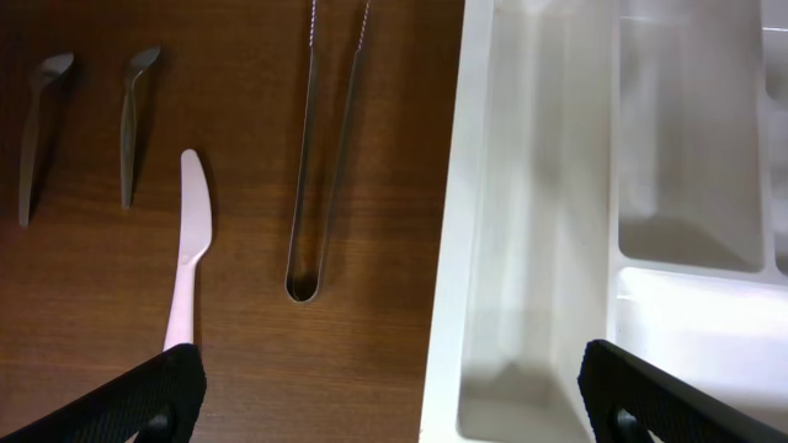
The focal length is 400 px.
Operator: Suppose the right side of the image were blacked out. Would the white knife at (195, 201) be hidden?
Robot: no
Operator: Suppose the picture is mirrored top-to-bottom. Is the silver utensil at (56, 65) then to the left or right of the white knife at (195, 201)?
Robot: left
